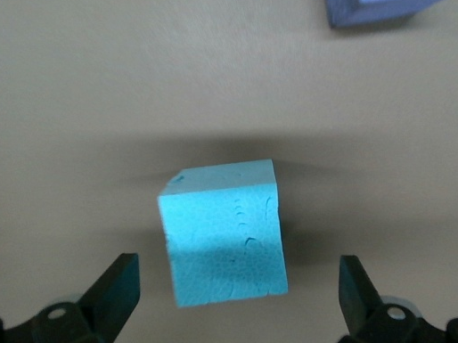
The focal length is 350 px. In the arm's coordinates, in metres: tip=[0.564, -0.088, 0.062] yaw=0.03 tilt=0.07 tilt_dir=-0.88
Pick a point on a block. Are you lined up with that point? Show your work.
Block: at (218, 209)
Spot straight below the gripper: (240, 255)
Gap right in the picture ≈ -0.010 m
Gap up in the picture ≈ 0.024 m
Picture right, in the arm's axes = (cos(yaw), sin(yaw)) = (cos(0.03), sin(0.03)) = (1.000, 0.030)
Picture up, in the arm's axes = (-sin(yaw), cos(yaw)) = (-0.030, 1.000)
Move = gap right * picture right + gap up * picture up = -0.010 * (1.000, 0.030) + 0.024 * (-0.030, 1.000) = (-0.011, 0.024) m
Goal = tip + move = (0.564, -0.088) + (-0.011, 0.024) = (0.553, -0.064) m
Distance to move = sqrt((-0.011)^2 + 0.024^2) = 0.026 m
Lined up (within 0.02 m)? 0.026 >= 0.02, so no
